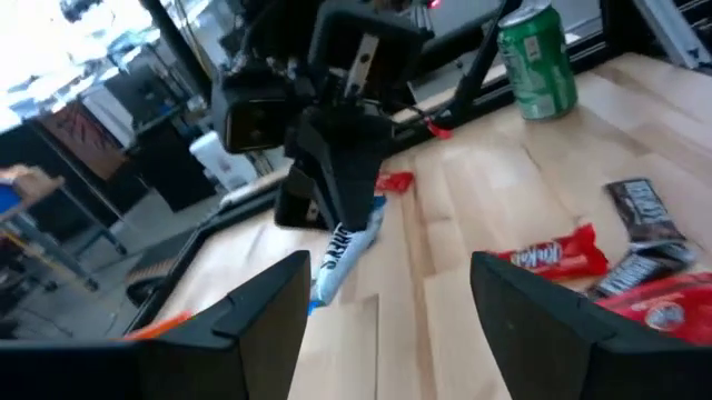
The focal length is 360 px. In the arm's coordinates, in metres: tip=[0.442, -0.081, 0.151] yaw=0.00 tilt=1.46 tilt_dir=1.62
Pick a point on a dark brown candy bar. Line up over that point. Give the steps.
Dark brown candy bar: at (643, 215)
Going straight down, the gripper lands: below the picture
Error right in the picture: about 0.149 m
Error up in the picture: about 0.136 m
Picture right, in the arm's axes = (cos(yaw), sin(yaw)) = (cos(0.00), sin(0.00)) = (1.000, 0.000)
Picture up, in the arm's axes = (-sin(yaw), cos(yaw)) = (0.000, 1.000)
Move = error right * picture right + error up * picture up = 0.149 * (1.000, 0.000) + 0.136 * (0.000, 1.000) = (0.149, 0.136) m
New position = tip + move = (0.442, -0.081) + (0.149, 0.136) = (0.591, 0.055) m
Distance to move = sqrt(0.149^2 + 0.136^2) = 0.202 m
Lined up before moving (within 0.02 m)? 0.202 >= 0.02, so no
